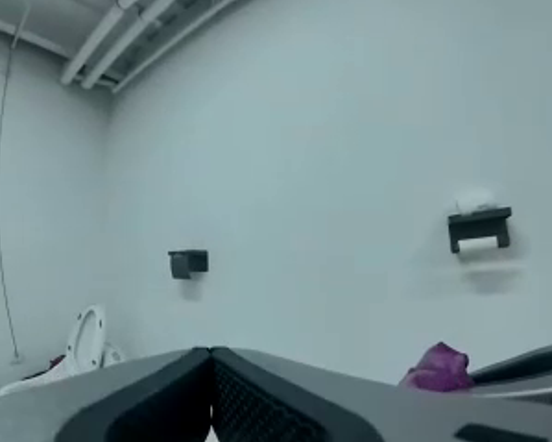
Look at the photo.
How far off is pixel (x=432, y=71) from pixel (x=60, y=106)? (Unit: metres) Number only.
2.41
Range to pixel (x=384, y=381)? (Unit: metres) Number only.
0.85
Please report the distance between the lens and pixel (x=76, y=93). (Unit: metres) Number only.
1.81
